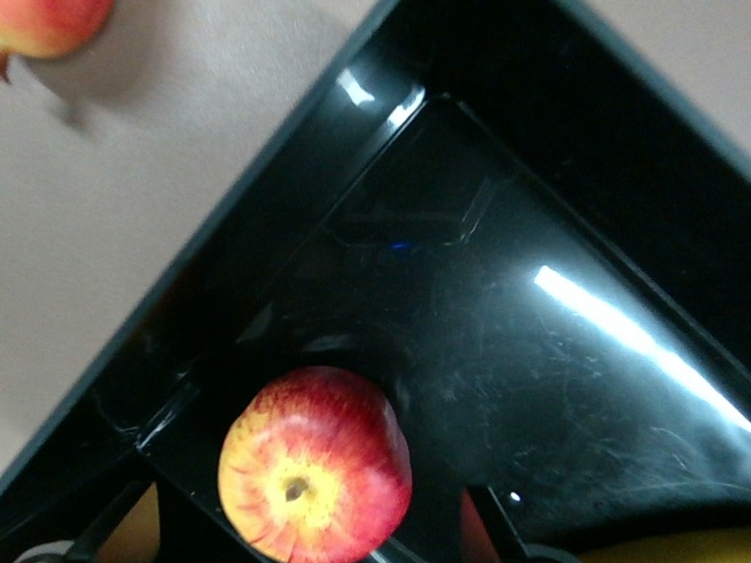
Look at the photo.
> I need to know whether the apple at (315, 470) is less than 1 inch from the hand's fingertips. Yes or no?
Yes.
